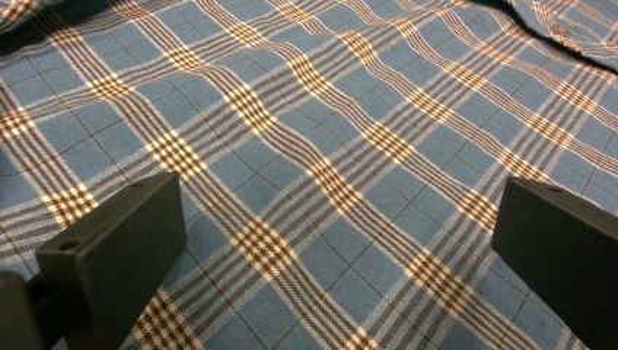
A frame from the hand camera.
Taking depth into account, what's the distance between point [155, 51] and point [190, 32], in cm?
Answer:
approx. 2.1 centimetres
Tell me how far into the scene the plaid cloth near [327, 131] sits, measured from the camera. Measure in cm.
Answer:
approx. 12.8 centimetres
